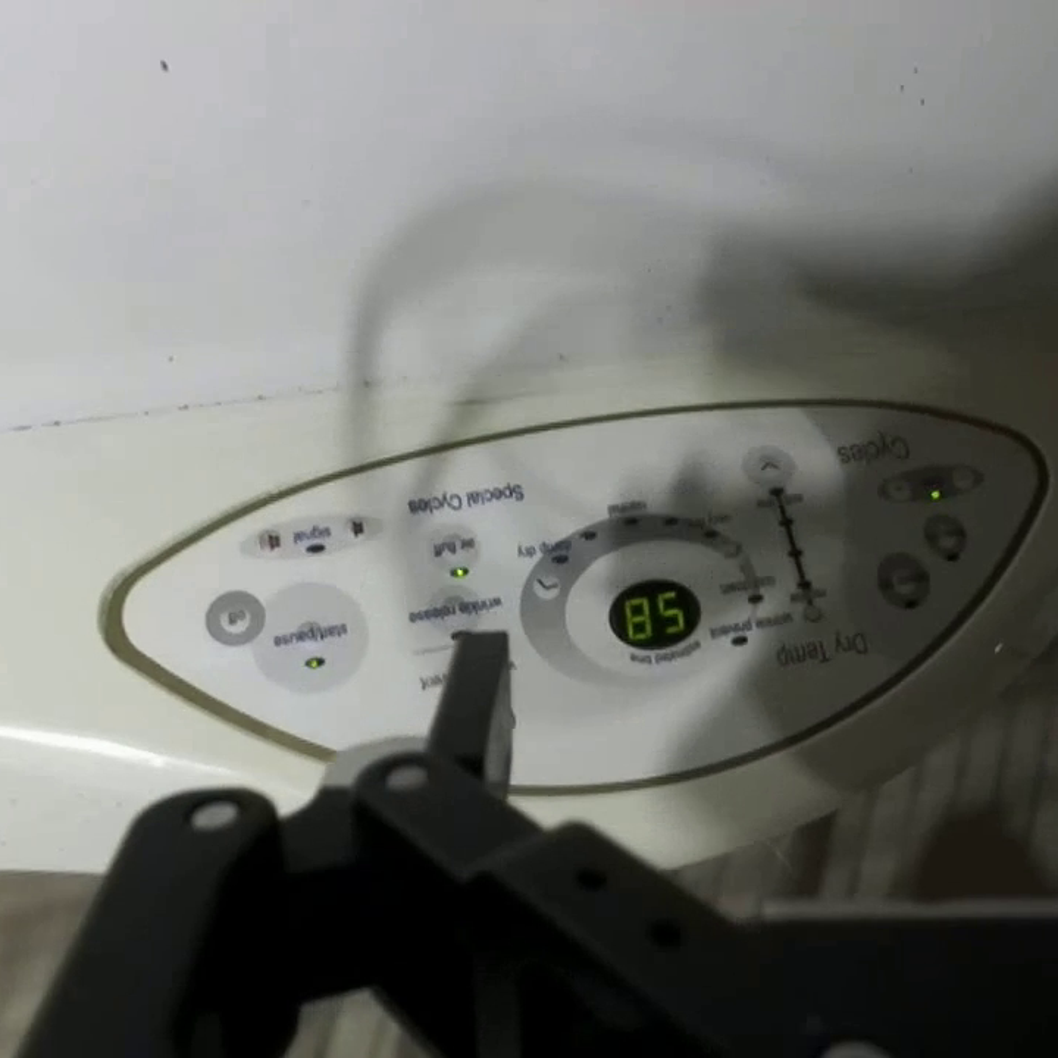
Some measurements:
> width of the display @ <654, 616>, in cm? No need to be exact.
About 3 cm, judging by the image.
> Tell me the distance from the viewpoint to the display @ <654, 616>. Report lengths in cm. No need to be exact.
Around 38 cm.
